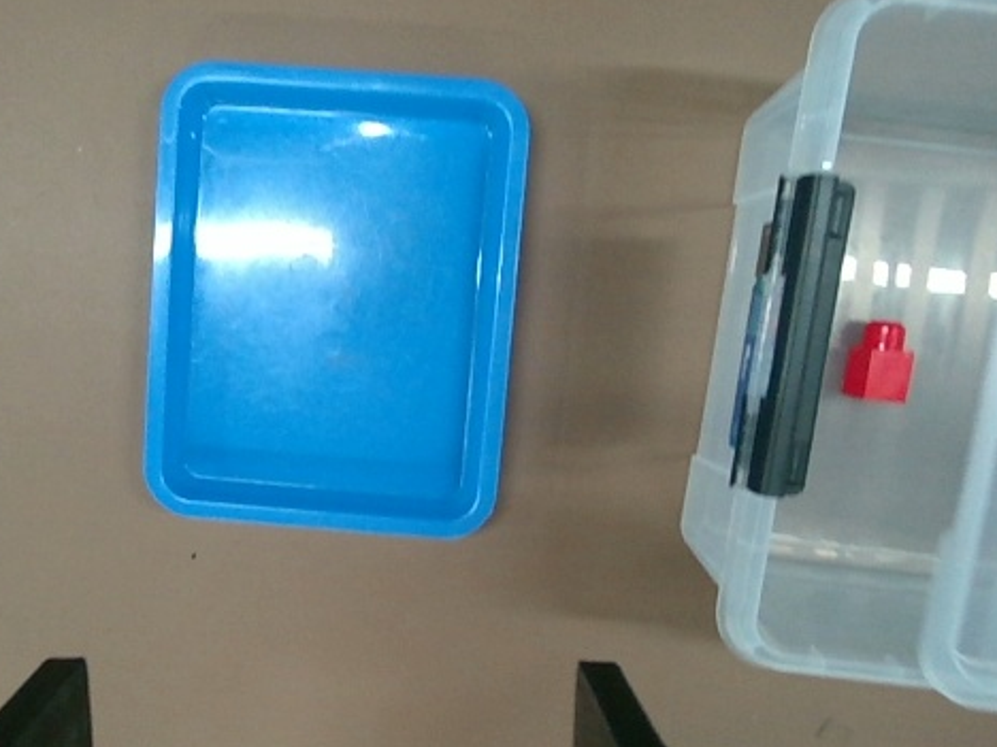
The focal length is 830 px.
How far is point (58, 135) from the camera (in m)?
0.619
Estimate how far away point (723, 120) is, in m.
0.604
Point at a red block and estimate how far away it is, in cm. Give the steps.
Location: (878, 362)
Edge pixels: (874, 402), (883, 319)
Size in the image = sqrt((883 - 874)^2 + (402 - 319)^2) = 83 px
Physical size: about 6.0 cm
Distance = focal length * physical size / size in the image = 830 * 6.0 / 83 = 60.0 cm
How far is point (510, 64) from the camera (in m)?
0.604
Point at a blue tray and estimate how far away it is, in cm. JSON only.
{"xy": [335, 294], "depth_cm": 62.6}
